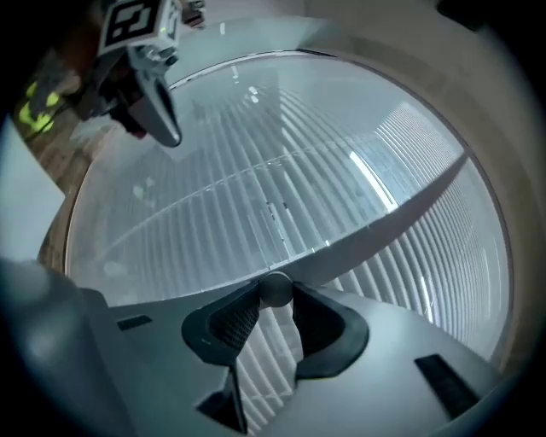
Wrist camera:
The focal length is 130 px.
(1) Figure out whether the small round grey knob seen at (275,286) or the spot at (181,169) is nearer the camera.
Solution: The small round grey knob seen at (275,286).
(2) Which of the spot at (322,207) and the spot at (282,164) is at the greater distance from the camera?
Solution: The spot at (282,164).
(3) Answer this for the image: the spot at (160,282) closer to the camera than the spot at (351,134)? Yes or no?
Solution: Yes.
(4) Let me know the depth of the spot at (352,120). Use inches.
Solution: ~8.2 inches.
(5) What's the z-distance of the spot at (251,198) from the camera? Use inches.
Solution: ~6.5 inches.
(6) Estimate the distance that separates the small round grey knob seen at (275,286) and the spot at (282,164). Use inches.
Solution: ~6.3 inches.
